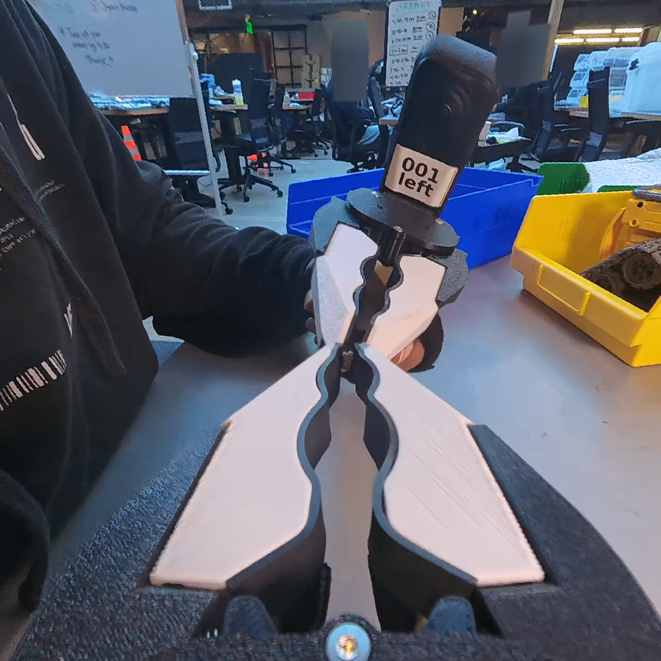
pixel (448, 481) observed depth: 7.6 cm
pixel (558, 529) observed depth: 6.4 cm
pixel (500, 344) observed depth: 38.0 cm
pixel (644, 150) observed depth: 326.8 cm
pixel (519, 602) observed depth: 5.3 cm
